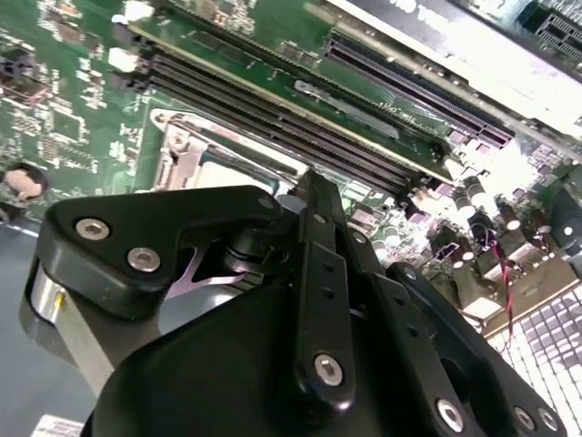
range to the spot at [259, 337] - 74 millimetres
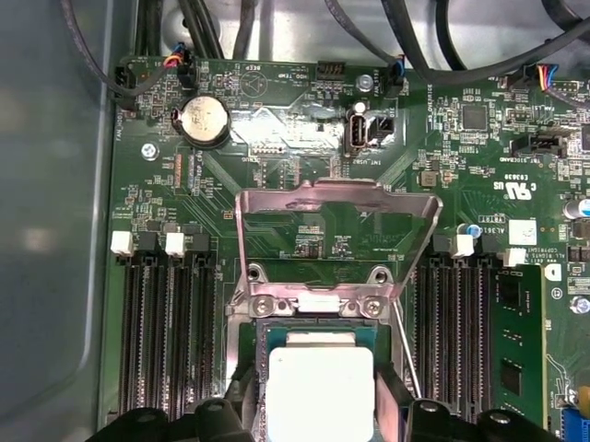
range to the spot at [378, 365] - 148 millimetres
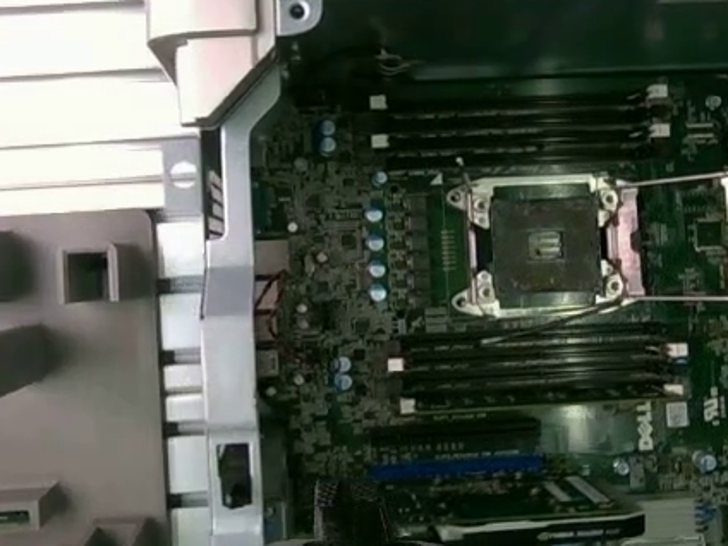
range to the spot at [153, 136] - 371 millimetres
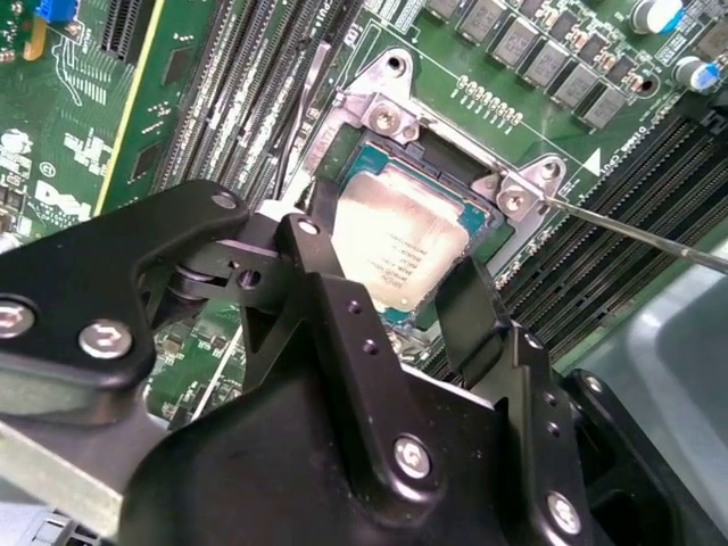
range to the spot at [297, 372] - 77 millimetres
